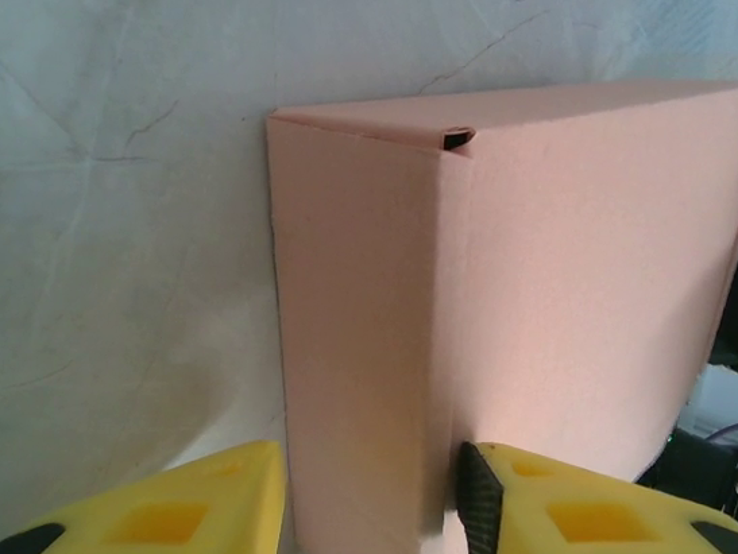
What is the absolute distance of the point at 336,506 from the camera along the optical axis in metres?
0.108

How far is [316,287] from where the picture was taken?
9.1 cm

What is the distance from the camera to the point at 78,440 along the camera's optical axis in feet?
0.265

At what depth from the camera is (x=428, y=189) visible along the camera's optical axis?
67mm

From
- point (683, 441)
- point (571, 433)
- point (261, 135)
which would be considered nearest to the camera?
point (261, 135)

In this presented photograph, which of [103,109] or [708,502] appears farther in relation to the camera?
[708,502]

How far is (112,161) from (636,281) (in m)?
0.118

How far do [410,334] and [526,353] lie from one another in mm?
34

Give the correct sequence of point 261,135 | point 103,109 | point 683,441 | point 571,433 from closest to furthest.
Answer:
point 103,109 < point 261,135 < point 571,433 < point 683,441

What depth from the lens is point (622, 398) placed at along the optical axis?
15.5 cm

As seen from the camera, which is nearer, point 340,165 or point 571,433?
point 340,165

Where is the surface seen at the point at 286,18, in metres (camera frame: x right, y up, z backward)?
(-0.014, 0.044, -0.088)

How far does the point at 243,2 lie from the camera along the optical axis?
8.2 cm

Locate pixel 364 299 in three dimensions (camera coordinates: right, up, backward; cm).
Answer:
(-0.1, -0.4, -8.2)

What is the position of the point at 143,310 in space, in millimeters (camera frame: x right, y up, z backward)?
(-35, -5, -83)

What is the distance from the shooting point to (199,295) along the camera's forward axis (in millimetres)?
90

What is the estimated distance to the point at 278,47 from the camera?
0.291ft

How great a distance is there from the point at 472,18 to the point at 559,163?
60 millimetres

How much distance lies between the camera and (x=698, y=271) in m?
0.171

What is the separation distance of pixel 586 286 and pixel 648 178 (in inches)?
1.14

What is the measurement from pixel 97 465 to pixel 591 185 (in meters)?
0.098

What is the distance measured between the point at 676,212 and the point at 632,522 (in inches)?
3.83

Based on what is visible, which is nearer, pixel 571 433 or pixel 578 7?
pixel 571 433
